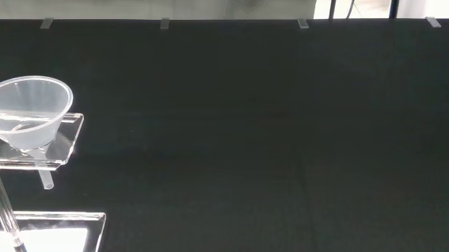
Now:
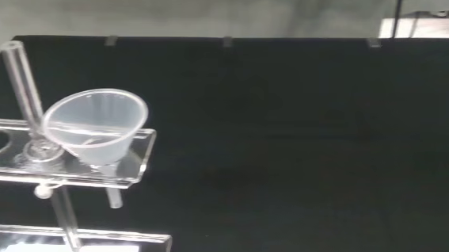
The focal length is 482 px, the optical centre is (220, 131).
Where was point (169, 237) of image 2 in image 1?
[103, 214]
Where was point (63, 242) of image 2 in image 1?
[0, 224]
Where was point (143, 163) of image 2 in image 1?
[72, 146]
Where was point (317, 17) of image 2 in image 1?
[254, 0]
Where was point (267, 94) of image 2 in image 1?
[203, 76]
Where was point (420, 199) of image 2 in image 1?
[337, 171]
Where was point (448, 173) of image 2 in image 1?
[364, 147]
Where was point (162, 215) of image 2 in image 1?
[99, 194]
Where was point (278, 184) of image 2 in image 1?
[210, 162]
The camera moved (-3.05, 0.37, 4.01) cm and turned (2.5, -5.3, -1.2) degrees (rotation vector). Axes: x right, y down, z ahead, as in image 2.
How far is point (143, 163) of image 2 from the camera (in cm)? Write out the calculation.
Same point in image 1: (72, 146)
Lens distortion: small
Corrected for the turn = (72, 146) rotated by (-2.5, 5.3, 1.2) degrees = (119, 164)
Parallax in x = 119 - 143 = -24 px
Pixels from centre = 119 - 220 = -101 px
Depth = (focal length * move right - pixels from centre * move ahead) / parallax = (482 * (-3.05) - (-101) * 4.01) / (-24) = (-1470.1 - (-405.01)) / (-24) = -1065.09 / (-24) = 44.4 cm
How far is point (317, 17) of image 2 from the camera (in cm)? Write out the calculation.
Same point in image 1: (254, 0)
Lens distortion: small
Corrected for the turn = (254, 0) rotated by (-2.5, 5.3, 1.2) degrees = (301, 22)
Parallax in x = 301 - 317 = -16 px
Pixels from centre = 301 - 220 = 81 px
Depth = (focal length * move right - pixels from centre * move ahead) / parallax = (482 * (-3.05) - 81 * 4.01) / (-16) = (-1470.1 - 324.81) / (-16) = -1794.91 / (-16) = 112.2 cm
